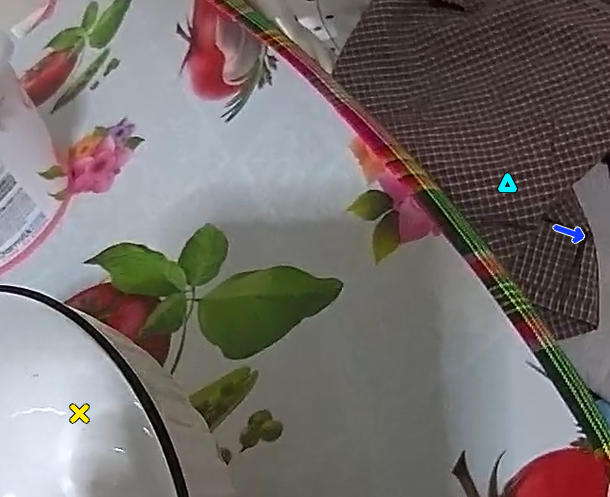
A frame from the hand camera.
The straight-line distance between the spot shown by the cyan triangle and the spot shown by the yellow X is 356 mm.
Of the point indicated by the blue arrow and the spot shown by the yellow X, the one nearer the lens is the spot shown by the yellow X.
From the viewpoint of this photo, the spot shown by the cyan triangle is 413 mm away.
